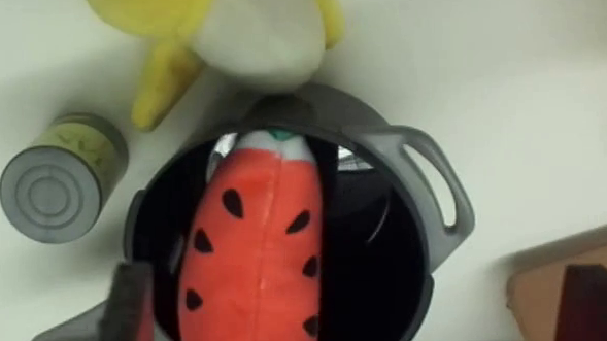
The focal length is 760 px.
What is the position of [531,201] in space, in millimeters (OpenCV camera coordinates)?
(107, 15, 379)

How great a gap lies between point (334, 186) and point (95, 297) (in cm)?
14.4

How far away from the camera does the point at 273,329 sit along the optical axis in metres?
0.272

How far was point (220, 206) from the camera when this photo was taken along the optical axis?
276 millimetres

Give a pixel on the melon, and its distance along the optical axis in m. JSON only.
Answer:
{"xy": [255, 252], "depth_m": 0.272}

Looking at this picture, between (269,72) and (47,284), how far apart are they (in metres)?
0.181

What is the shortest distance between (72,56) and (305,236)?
151 mm

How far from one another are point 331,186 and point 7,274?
18.1 cm

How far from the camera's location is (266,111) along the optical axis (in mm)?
287

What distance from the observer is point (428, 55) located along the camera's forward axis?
35.5cm

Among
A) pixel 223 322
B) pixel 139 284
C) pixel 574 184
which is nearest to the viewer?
pixel 139 284

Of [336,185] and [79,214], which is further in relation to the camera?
[336,185]

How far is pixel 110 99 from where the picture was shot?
1.166ft

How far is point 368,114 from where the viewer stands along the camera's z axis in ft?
1.036

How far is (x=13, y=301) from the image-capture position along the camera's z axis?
388mm

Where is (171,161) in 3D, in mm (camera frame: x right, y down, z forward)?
(-49, -3, 276)

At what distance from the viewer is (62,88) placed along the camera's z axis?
0.353 metres

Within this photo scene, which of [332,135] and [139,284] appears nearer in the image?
[139,284]
